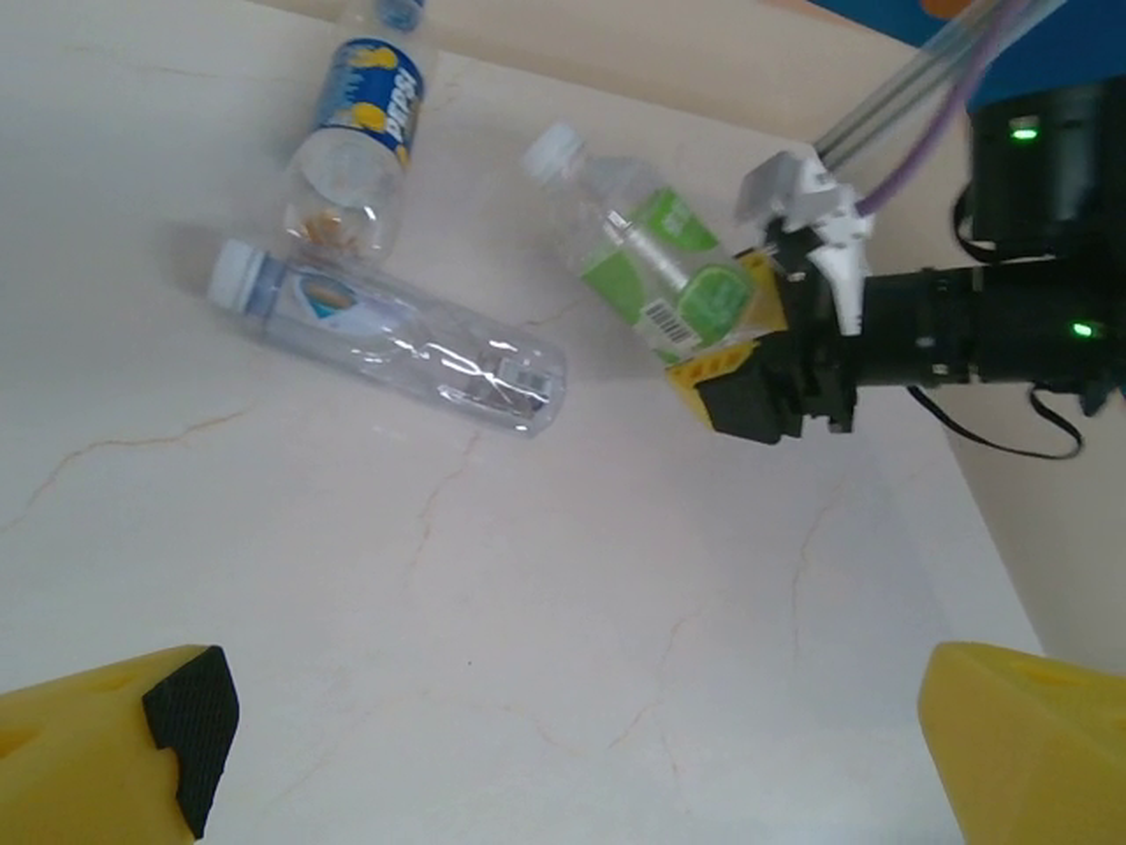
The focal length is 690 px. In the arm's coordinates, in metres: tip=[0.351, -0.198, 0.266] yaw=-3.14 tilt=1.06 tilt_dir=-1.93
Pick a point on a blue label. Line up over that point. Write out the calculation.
Blue label: at (373, 87)
Spot straight below the gripper: (253, 761)
Gap right in the picture ≈ -0.016 m, ignoring height (the point only appears right of the landing spot because of the viewpoint)
Gap up in the picture ≈ 0.329 m
Picture right, in the arm's axes = (cos(yaw), sin(yaw)) = (cos(-3.14), sin(-3.14)) = (-1.000, -0.002)
Picture up, in the arm's axes = (-sin(yaw), cos(yaw)) = (0.002, -1.000)
Move = gap right × picture right + gap up × picture up = -0.016 × (-1.000, -0.002) + 0.329 × (0.002, -1.000) = (0.017, -0.329) m
New position = tip + move = (0.351, -0.198) + (0.017, -0.329) = (0.368, -0.527) m
Length of the move = √(0.017² + (-0.329)²) = 0.329 m
Lined up before the move (within 0.02 m)? 0.329 ≥ 0.02, so no
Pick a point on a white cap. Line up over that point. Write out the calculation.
White cap: at (240, 259)
Spot straight below the gripper: (253, 761)
Gap right in the picture ≈ -0.056 m
Gap up in the picture ≈ 0.204 m
Picture right, in the arm's axes = (cos(yaw), sin(yaw)) = (cos(-3.14), sin(-3.14)) = (-1.000, -0.002)
Picture up, in the arm's axes = (-sin(yaw), cos(yaw)) = (0.002, -1.000)
Move = gap right × picture right + gap up × picture up = -0.056 × (-1.000, -0.002) + 0.204 × (0.002, -1.000) = (0.056, -0.204) m
New position = tip + move = (0.351, -0.198) + (0.056, -0.204) = (0.407, -0.402) m
Length of the move = √(0.056² + (-0.204)²) = 0.212 m
Lined up before the move (within 0.02 m)? 0.212 ≥ 0.02, so no
